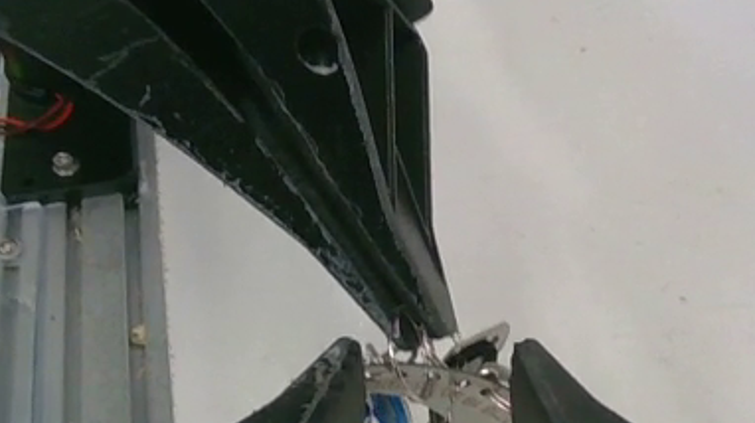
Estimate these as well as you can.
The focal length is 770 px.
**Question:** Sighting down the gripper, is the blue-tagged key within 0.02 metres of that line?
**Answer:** no

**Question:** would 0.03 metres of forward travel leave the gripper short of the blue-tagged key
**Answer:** no

